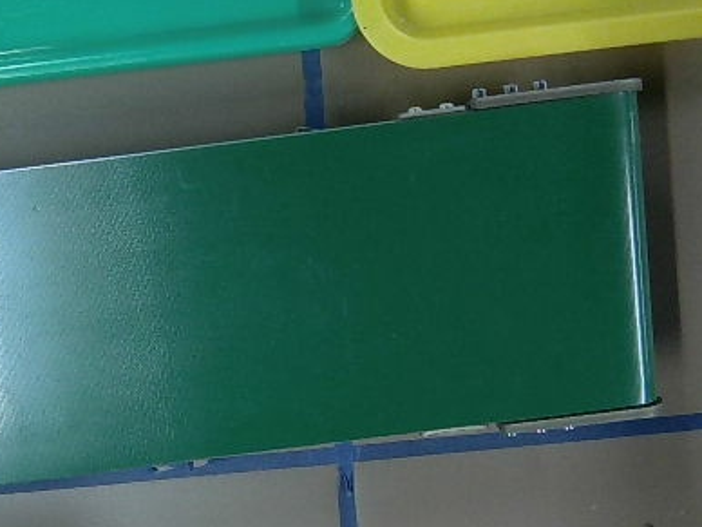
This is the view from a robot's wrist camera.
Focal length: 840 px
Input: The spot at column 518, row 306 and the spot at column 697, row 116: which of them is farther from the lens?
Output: spot at column 697, row 116
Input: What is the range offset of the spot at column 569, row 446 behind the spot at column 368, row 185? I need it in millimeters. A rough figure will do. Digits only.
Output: 88
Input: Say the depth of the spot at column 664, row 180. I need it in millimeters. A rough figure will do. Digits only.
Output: 471
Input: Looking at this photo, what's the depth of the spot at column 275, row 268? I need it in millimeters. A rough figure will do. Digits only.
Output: 397
